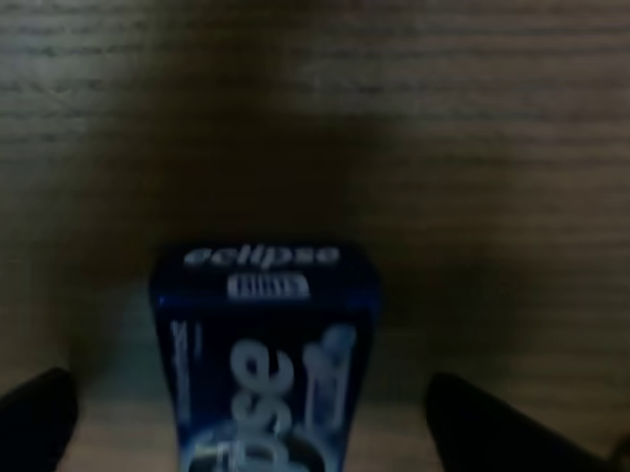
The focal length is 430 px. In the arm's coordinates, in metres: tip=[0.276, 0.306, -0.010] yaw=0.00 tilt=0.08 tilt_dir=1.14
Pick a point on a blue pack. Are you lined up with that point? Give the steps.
Blue pack: pixel (265, 354)
Going straight down, the gripper lands at: (257, 371)
Offset right in the image ≈ 0.001 m
Offset up in the image ≈ 0.025 m
Image right, in the arm's axes = (cos(yaw), sin(yaw)) = (cos(0.00), sin(0.00)) = (1.000, 0.000)
Image up, in the arm's axes = (-sin(yaw), cos(yaw)) = (0.000, 1.000)
Move = offset right × image right + offset up × image up = 0.001 × (1.000, 0.000) + 0.025 × (0.000, 1.000) = (0.001, 0.025) m
Goal = tip + move = (0.276, 0.306) + (0.001, 0.025) = (0.277, 0.331) m
Distance to move = √(0.001² + 0.025²) = 0.025 m
Lined up (within 0.02 m)? 0.025 ≥ 0.02, so no
